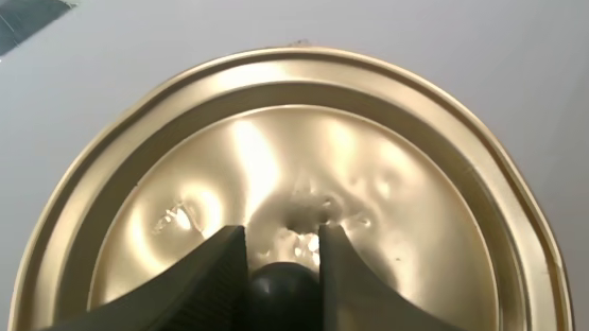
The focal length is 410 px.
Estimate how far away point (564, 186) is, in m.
0.57
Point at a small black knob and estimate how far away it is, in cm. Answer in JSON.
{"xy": [278, 314], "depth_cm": 11.3}
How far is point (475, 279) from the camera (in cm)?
14.0
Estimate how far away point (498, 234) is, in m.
0.14
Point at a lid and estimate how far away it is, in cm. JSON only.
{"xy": [288, 141], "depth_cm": 15.5}
